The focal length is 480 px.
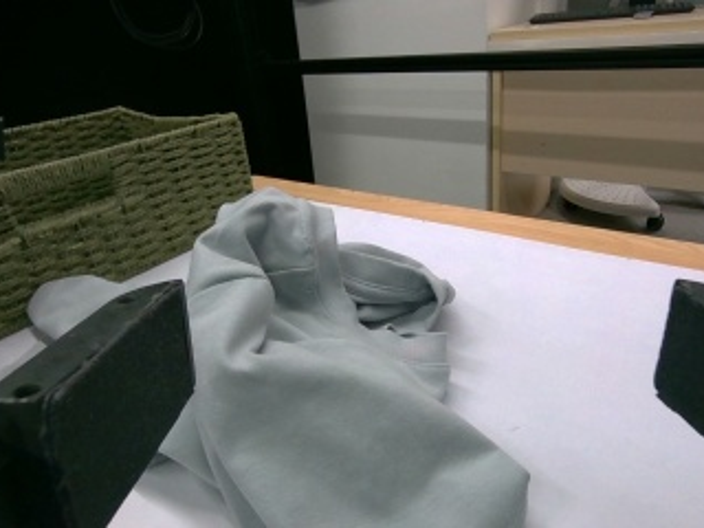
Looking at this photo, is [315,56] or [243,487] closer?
[243,487]

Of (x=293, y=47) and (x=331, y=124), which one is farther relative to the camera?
(x=331, y=124)

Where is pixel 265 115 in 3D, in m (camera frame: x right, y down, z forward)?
(-0.285, -0.492, 1.601)

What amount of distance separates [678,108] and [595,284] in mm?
1074

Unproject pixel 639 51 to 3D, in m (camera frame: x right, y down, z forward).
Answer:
(0.549, -0.406, 0.876)

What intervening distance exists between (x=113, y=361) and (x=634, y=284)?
0.376 meters

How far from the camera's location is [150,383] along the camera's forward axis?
0.079 m

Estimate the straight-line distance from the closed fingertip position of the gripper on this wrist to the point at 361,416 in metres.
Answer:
0.108

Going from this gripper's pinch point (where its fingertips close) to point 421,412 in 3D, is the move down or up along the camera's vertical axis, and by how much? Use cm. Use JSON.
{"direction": "down", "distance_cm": 5.7}

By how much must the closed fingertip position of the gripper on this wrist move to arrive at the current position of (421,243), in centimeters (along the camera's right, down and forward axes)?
(5.2, -2.6, 34.5)

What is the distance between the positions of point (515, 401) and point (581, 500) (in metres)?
0.064

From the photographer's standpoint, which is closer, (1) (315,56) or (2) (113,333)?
(2) (113,333)

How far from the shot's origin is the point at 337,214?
1.799ft

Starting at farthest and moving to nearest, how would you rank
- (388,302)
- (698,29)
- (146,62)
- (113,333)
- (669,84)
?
(146,62) → (669,84) → (698,29) → (388,302) → (113,333)

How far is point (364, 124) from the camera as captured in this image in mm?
1668

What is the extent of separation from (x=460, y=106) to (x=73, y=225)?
125.9cm

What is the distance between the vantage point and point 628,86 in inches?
46.44

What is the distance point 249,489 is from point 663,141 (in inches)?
53.77

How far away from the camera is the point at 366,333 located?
29.6cm

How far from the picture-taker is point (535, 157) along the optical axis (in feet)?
4.635

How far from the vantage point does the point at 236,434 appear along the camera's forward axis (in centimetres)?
19.9

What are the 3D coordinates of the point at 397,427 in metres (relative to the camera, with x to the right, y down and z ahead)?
(0.019, 0.069, 0.201)

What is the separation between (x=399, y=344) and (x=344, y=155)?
5.113 ft

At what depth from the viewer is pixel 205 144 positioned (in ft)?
1.617

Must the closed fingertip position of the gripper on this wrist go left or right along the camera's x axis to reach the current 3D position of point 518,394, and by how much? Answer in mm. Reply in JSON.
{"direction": "right", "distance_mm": 79}

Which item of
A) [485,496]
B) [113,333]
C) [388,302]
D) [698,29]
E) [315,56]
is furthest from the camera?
[315,56]

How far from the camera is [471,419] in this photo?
253 mm
